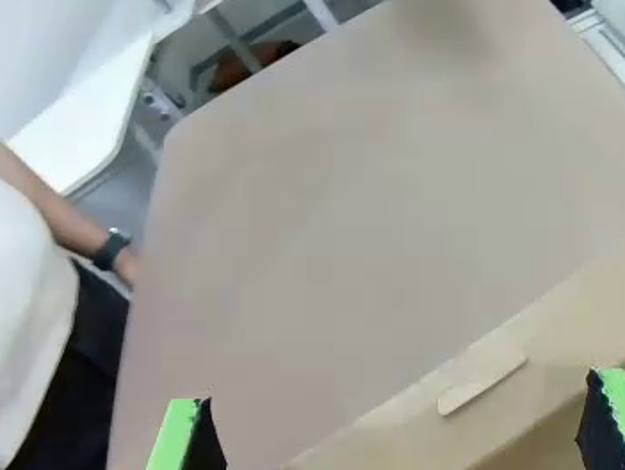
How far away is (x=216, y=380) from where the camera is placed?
1.943 feet

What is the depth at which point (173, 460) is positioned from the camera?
0.375ft

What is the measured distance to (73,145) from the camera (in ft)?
4.32

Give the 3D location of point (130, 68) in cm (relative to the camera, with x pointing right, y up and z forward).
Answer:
(-43.2, 39.0, 145.3)

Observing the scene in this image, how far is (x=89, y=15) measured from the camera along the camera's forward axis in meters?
3.07

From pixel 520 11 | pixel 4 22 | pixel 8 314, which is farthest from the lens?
pixel 4 22

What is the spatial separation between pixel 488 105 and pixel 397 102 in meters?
0.12

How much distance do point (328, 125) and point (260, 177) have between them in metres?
0.10

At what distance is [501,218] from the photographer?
52.9 cm

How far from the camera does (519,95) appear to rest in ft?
2.03

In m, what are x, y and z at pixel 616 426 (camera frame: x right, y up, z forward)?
(0.058, -0.037, 0.110)

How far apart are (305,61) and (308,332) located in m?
0.50

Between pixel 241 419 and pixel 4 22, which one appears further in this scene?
pixel 4 22

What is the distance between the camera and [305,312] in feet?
1.92

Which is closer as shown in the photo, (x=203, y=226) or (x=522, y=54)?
(x=522, y=54)

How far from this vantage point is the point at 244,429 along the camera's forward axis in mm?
532

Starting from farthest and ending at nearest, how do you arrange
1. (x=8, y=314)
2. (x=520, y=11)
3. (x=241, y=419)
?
(x=520, y=11) → (x=8, y=314) → (x=241, y=419)

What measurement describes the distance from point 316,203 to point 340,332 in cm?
18.2

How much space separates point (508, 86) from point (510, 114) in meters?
0.05

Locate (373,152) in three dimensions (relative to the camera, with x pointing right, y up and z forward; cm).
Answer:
(6.5, 8.9, 69.0)

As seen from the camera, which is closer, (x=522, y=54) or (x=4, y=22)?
(x=522, y=54)

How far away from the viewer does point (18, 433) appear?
611 millimetres

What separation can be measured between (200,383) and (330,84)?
437 mm
